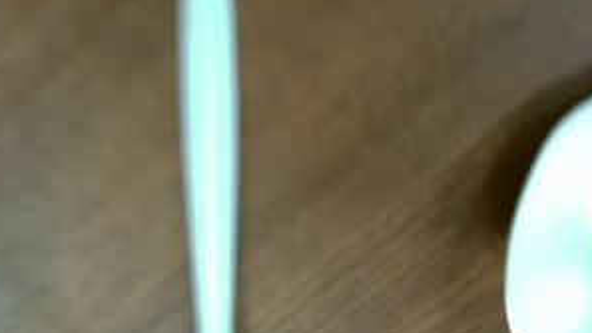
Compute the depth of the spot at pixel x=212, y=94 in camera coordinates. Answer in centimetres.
roughly 14.9 centimetres

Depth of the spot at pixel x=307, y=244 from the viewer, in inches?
roughly 6.2 inches

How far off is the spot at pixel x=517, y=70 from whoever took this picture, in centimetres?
roughly 15.3 centimetres

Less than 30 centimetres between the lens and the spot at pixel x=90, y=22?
yes

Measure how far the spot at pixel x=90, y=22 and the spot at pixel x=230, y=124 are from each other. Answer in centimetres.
roughly 4.0 centimetres

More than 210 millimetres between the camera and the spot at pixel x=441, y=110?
no

